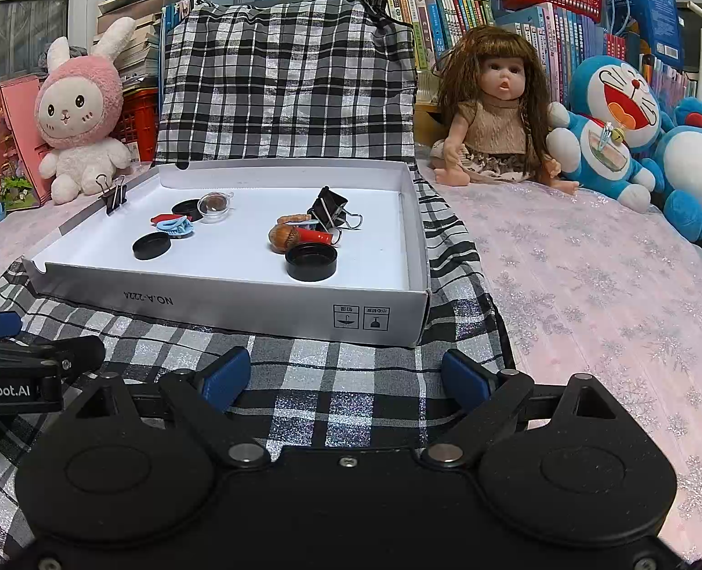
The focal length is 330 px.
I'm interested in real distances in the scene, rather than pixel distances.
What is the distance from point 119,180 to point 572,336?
0.62 meters

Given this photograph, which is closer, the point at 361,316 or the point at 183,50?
the point at 361,316

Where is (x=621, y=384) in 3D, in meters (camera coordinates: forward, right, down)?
(0.141, 0.154, 0.058)

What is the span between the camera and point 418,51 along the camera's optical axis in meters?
0.46

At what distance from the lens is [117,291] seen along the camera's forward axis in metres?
0.17

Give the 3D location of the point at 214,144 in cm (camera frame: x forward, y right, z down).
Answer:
(43.6, -20.0, -20.3)

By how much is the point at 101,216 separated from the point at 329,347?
0.909 ft

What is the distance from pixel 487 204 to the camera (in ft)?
1.11

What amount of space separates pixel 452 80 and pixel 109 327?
18.48 inches

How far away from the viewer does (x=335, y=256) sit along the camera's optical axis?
218 mm

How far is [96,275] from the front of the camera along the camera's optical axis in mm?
165

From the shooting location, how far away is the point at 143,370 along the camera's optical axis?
0.14 metres

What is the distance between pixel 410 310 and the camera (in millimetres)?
156

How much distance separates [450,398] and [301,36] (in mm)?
504

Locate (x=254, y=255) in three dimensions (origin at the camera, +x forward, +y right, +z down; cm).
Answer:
(23.8, -7.0, -2.1)

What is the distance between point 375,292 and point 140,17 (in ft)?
2.15

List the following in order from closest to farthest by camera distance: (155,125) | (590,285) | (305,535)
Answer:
(305,535) < (590,285) < (155,125)

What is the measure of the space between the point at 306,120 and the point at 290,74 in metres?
0.08

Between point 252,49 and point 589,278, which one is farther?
point 252,49

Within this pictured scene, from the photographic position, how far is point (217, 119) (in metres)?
0.43

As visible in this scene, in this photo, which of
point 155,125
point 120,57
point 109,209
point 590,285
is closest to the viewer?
point 590,285

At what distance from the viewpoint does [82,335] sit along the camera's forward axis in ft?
0.53
